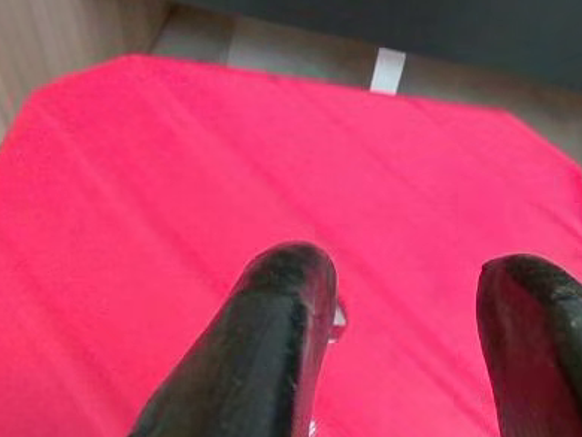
The distance from the camera to the surface at column 41, row 12 is 661 millimeters.
The estimated depth of the surface at column 58, row 331 from the camera is 212 millimeters.
From the viewpoint of this photo, the surface at column 58, row 217 is 244 millimeters away.
In this photo, of the surface at column 457, row 415 and the surface at column 420, row 255, the more distant one is the surface at column 420, row 255.
From the lens, the surface at column 484, row 291 is about 99 millimeters away.
